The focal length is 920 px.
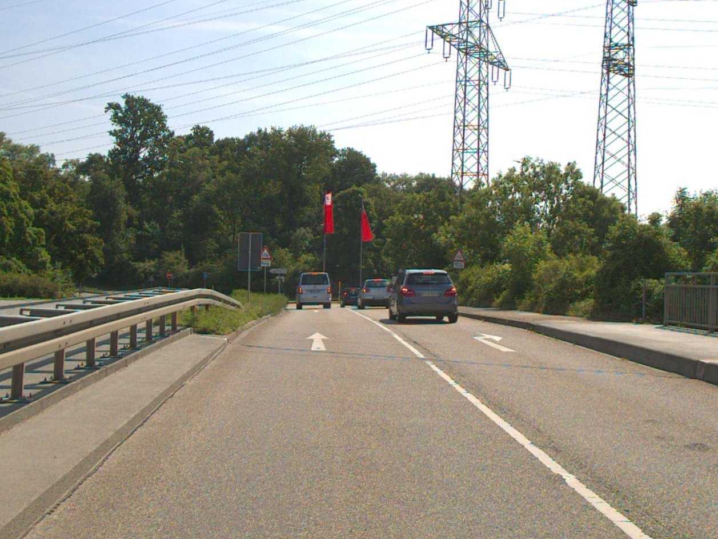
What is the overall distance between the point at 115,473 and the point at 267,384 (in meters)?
5.45

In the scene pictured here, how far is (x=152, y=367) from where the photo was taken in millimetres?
12229

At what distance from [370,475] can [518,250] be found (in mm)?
31808

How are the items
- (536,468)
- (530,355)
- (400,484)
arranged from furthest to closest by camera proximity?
(530,355)
(536,468)
(400,484)

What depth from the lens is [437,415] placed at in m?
9.68

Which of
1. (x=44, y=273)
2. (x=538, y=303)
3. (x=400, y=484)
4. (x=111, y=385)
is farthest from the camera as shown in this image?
(x=44, y=273)

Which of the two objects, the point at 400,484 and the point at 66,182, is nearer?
the point at 400,484

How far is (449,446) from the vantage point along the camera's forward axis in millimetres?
7964

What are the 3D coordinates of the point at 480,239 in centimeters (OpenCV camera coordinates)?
(738, -172, 5624)

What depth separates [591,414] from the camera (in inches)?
387

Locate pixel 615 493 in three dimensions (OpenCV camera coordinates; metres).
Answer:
(1.77, 1.47, 6.43)

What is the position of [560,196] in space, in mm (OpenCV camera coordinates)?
(12113, -4167, 55850)

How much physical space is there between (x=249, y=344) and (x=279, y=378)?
17.5ft

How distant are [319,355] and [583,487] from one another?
961 centimetres

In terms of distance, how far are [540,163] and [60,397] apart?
52.0 m

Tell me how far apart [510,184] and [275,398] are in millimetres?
46953

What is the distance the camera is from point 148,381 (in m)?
10.9

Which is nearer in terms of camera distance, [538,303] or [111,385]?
[111,385]

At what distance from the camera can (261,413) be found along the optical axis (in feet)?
31.7

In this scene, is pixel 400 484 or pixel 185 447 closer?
pixel 400 484

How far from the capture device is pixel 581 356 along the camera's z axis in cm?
1618

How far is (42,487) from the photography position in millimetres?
5644

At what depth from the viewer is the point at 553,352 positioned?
16.9 metres
